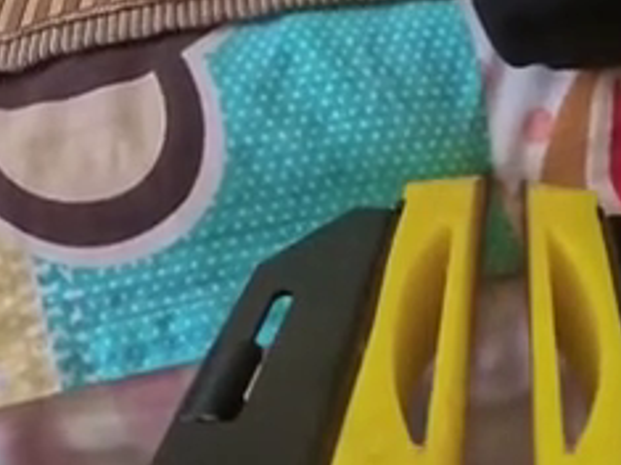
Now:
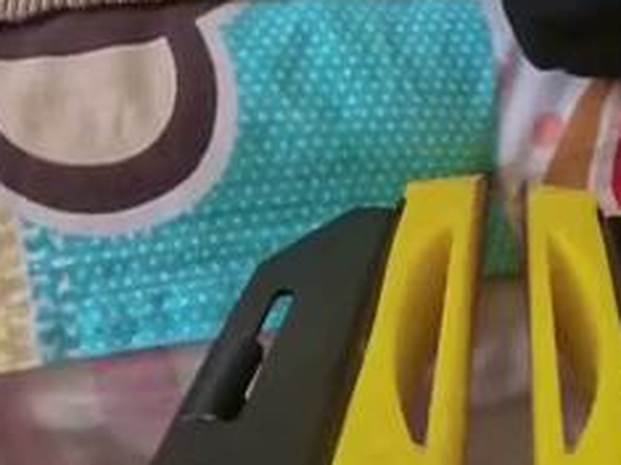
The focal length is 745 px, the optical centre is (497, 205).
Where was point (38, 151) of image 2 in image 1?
[43, 193]
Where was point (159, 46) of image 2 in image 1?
[148, 81]
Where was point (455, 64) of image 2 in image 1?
[438, 69]
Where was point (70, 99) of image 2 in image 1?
[69, 140]
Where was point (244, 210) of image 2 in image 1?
[239, 231]
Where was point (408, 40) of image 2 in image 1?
[388, 50]
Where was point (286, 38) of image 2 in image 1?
[268, 61]
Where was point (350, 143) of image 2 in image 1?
[336, 157]
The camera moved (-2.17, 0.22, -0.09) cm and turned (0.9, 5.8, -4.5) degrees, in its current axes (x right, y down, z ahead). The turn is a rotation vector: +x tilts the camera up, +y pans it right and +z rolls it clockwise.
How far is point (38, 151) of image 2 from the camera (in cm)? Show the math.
In image 1: (43, 193)
Lens distortion: too large to triangulate
Depth ≈ 15.7 cm
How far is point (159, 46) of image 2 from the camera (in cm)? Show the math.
In image 1: (148, 81)
Lens distortion: too large to triangulate
Depth ≈ 17.3 cm
